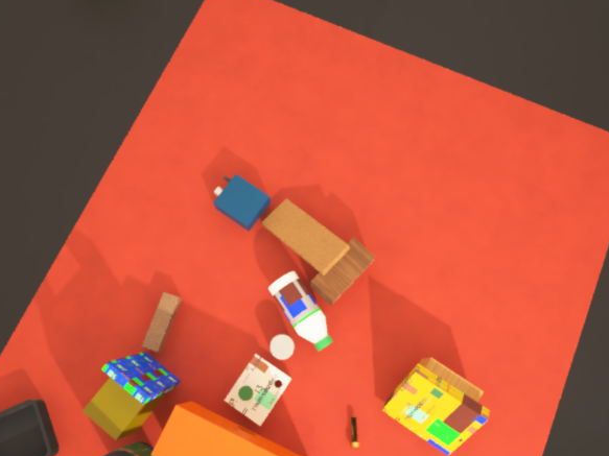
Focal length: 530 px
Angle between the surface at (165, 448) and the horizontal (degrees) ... 0
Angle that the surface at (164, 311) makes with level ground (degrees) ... 0
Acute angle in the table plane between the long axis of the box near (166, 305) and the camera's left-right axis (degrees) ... 72
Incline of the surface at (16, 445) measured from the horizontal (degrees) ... 0
